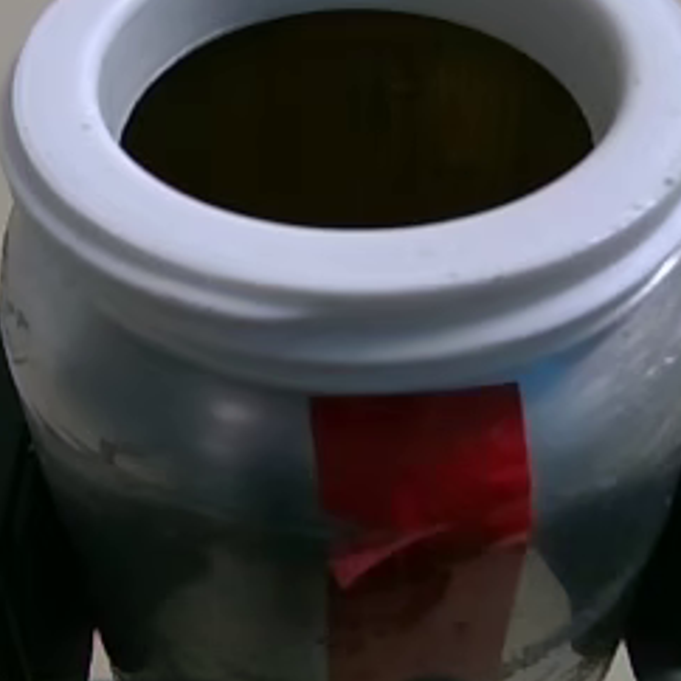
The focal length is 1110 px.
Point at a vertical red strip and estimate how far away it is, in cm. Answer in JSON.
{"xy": [420, 471], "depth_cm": 6.8}
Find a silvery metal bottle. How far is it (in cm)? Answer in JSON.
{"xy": [358, 353], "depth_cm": 6.5}
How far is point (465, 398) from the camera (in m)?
0.068
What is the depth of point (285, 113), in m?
0.099
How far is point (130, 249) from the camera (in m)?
0.067
